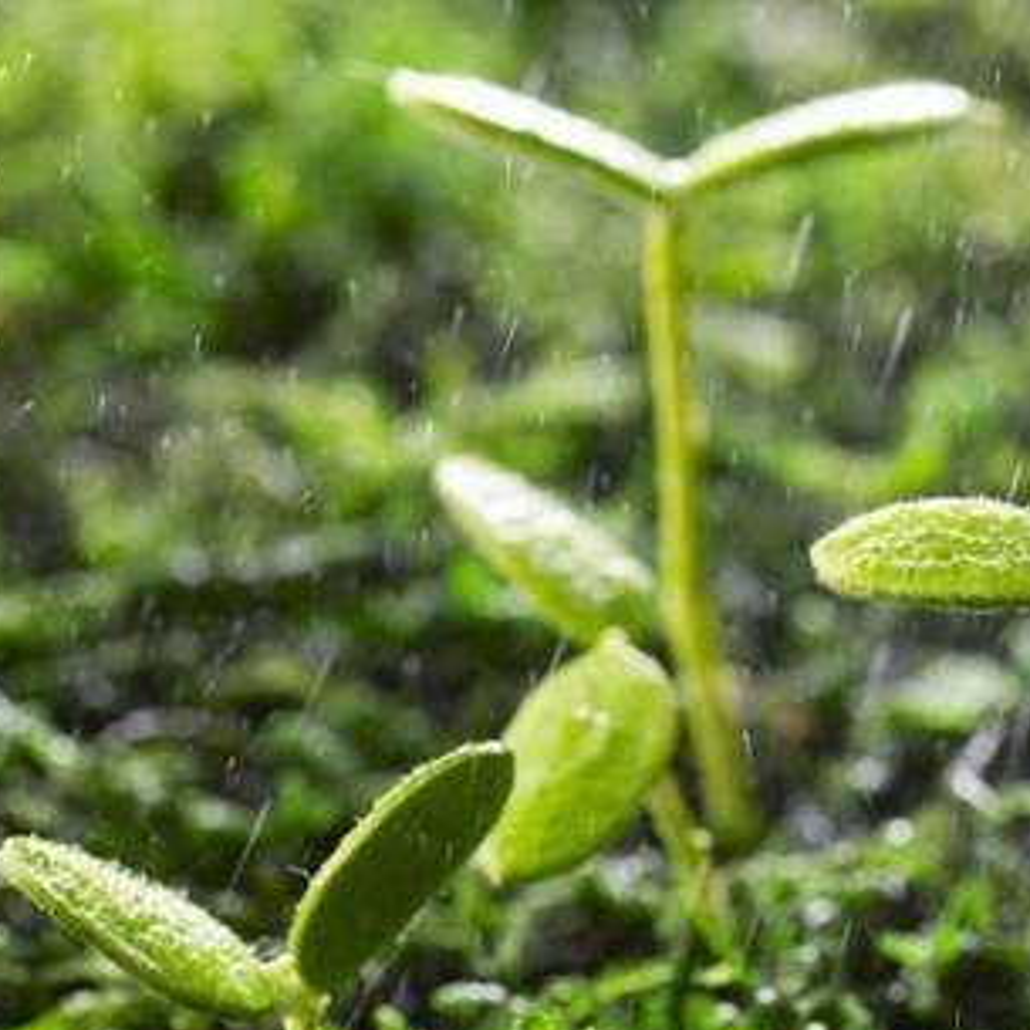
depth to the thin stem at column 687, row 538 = 22.7 cm
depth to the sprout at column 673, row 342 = 22.5 cm
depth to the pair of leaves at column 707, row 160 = 21.6 cm
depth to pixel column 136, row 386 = 29.5 cm
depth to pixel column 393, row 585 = 27.2 cm
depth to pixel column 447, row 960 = 22.8 cm
